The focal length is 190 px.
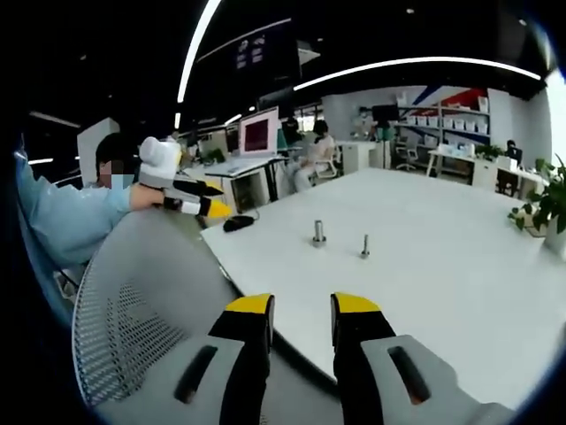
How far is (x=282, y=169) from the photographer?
233.7 centimetres

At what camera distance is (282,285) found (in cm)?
35.0

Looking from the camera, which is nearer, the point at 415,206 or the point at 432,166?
the point at 415,206

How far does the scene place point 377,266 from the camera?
359mm

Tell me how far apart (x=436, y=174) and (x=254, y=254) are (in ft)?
15.306

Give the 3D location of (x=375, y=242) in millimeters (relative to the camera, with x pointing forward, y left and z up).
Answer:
(446, -206, -83)

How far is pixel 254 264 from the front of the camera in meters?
0.422

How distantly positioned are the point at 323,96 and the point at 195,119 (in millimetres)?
4395

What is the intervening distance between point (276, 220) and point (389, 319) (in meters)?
0.478

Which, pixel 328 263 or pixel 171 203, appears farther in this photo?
pixel 328 263

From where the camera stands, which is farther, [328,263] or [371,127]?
[371,127]

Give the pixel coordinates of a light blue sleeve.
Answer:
[62,221]

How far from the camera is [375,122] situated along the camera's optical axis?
4.109 meters

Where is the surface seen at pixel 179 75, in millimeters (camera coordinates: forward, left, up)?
(2416, 2344, 2689)

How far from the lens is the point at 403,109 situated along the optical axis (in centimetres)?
441.8

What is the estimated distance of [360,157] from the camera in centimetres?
343.7

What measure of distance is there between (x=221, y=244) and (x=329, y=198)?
47.6 centimetres

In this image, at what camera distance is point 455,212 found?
0.511 m
